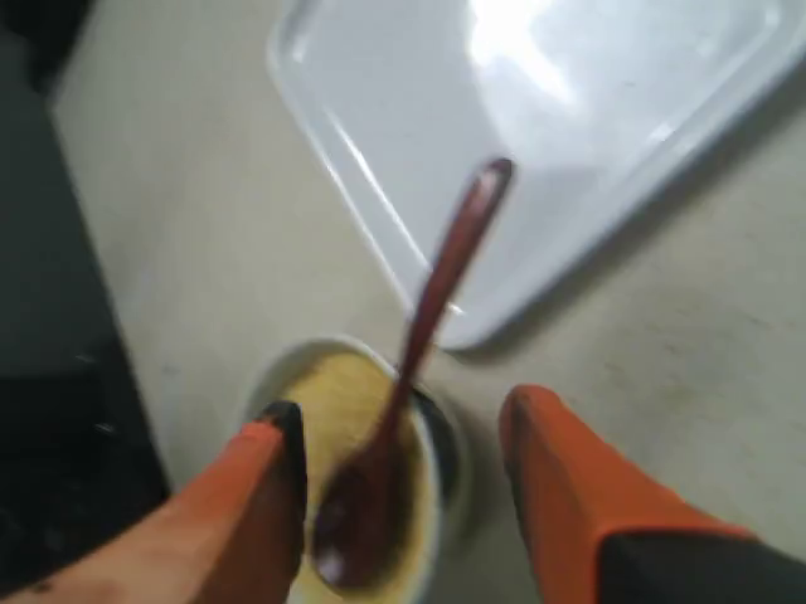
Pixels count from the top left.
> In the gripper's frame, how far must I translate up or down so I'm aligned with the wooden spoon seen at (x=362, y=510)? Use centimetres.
down 7.0 cm
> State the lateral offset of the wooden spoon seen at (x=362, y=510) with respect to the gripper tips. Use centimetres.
left 1.4 cm
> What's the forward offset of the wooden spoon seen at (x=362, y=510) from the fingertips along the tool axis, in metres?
0.064 m
